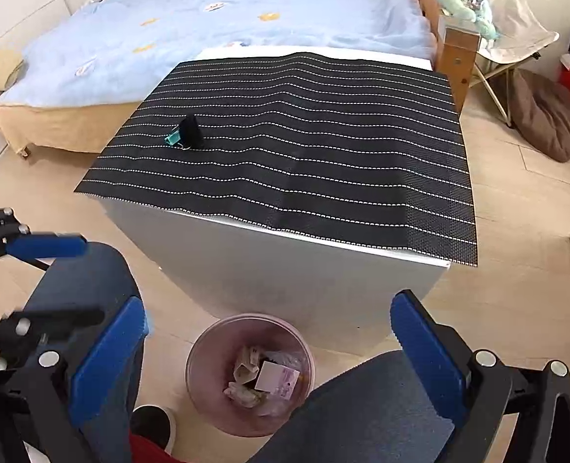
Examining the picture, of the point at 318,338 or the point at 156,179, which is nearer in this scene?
the point at 156,179

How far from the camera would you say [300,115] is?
319 millimetres

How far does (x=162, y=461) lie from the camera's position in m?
0.271

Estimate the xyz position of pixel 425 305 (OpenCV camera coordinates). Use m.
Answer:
(0.341, 0.183, 0.667)

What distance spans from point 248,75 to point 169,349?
635mm

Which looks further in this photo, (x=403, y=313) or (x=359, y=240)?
(x=359, y=240)

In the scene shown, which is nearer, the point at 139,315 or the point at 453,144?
the point at 139,315

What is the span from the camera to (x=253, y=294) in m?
0.430

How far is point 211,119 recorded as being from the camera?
1.109 feet

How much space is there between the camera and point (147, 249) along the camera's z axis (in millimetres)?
412

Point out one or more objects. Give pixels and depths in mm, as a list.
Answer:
- small white box [268, 378]: 569 mm
- pink waste bin [197, 378]: 468 mm
- white cabinet [280, 281]: 347 mm
- bed [216, 16]: 776 mm
- teal binder clip [173, 139]: 314 mm

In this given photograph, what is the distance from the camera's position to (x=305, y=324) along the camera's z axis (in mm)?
502

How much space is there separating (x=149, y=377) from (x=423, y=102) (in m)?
0.788

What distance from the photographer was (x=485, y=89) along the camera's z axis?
3.576 feet

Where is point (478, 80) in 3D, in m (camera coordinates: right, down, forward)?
(0.766, -0.564, 0.893)

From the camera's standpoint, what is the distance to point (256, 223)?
25.0 centimetres

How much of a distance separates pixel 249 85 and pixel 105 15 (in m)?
1.458

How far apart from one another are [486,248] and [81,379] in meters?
0.900
